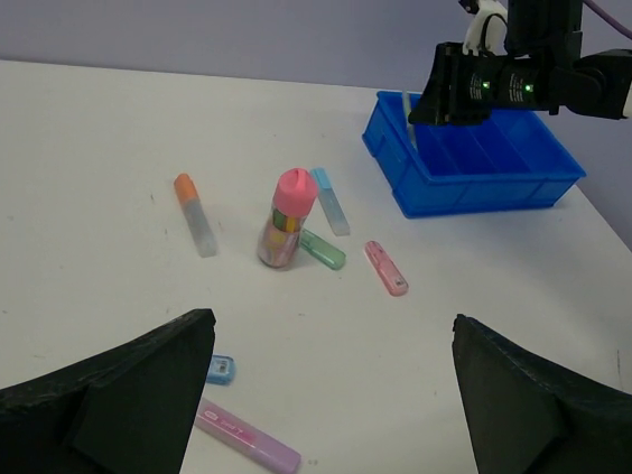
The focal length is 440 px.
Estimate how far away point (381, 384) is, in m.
0.49
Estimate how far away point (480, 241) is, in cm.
68.5
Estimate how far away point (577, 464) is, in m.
0.07
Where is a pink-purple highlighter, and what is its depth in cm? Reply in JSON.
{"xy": [272, 454], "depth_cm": 39.3}
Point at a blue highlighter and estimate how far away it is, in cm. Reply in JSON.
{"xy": [222, 369], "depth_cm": 42.5}
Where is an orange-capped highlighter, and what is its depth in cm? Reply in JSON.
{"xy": [187, 195], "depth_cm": 53.0}
